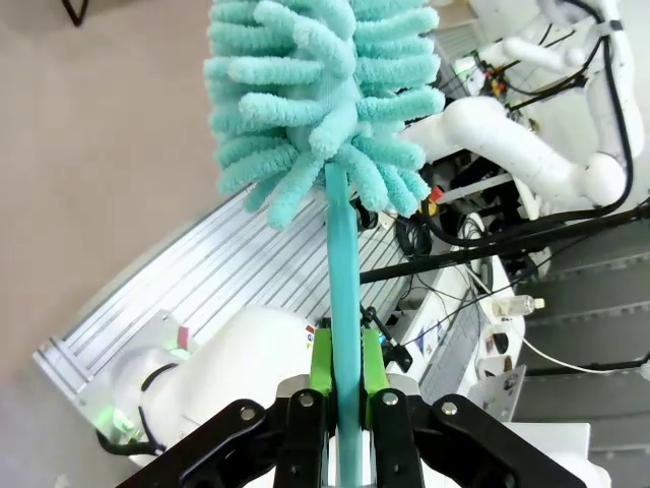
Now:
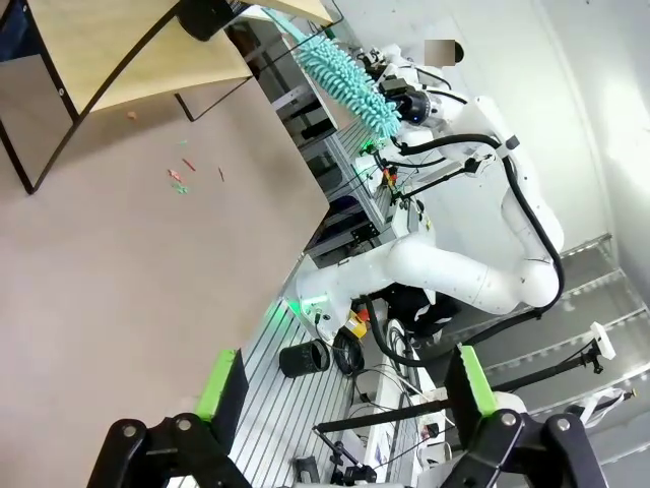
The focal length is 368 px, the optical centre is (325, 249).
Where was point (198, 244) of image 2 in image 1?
hidden
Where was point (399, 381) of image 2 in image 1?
[468, 275]
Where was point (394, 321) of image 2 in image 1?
[473, 214]
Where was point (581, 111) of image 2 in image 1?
out of view
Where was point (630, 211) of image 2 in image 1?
out of view
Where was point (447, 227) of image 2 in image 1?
hidden
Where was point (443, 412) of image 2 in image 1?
[516, 330]
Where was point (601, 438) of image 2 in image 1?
out of view
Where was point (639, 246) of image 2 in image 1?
out of view
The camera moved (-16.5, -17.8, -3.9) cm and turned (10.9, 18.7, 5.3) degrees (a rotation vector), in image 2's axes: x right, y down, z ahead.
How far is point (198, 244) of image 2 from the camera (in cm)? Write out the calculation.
Match in image 1: hidden, so can't triangulate
Estimated depth ≈ 59.4 cm
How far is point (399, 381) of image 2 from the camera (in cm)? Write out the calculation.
Match in image 1: (468, 275)
Lens distortion: too large to triangulate
Estimated depth ≈ 117.0 cm
